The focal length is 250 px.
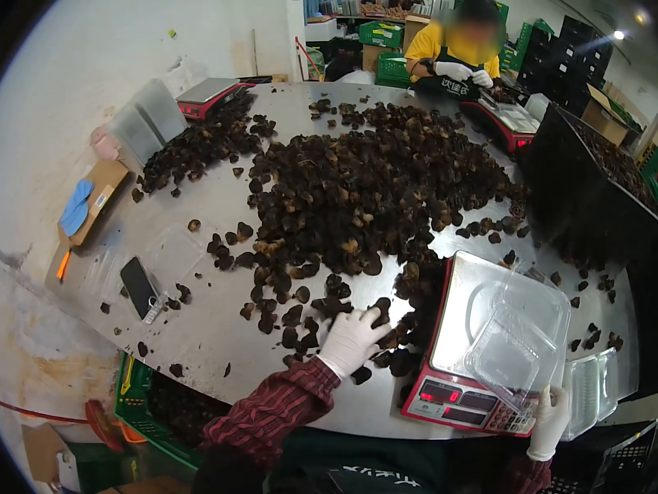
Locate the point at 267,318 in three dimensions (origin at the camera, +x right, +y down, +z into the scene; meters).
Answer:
(-0.122, 0.139, 0.475)

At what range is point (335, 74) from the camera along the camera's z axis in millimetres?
2529

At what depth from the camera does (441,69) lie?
77.8cm

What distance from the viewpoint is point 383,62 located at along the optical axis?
1954mm

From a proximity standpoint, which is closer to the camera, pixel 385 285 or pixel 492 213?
pixel 385 285

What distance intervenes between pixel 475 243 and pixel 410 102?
90.1 centimetres

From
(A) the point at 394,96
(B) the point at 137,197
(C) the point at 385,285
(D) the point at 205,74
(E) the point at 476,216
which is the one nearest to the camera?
(C) the point at 385,285

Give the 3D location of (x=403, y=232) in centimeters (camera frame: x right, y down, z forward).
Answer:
(16.9, -3.4, 55.9)

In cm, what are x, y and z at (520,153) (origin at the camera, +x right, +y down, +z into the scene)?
(74.3, -38.4, 73.5)

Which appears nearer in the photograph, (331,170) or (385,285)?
(385,285)

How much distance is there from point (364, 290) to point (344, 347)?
16.1 centimetres

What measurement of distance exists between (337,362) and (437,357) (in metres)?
0.156

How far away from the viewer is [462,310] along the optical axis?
367 mm

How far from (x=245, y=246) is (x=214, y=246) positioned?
80mm

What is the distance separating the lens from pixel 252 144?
76.4 centimetres

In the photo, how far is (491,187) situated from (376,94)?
25.56 inches

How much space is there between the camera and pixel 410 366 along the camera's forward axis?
16.50 inches

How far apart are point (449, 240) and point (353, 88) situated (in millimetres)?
844

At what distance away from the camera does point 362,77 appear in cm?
217.6

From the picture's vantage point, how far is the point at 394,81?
197.9cm

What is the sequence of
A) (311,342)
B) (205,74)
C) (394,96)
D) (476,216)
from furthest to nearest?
(205,74) > (394,96) > (476,216) > (311,342)

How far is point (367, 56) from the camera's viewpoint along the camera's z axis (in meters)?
2.208

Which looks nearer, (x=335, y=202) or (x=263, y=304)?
(x=263, y=304)
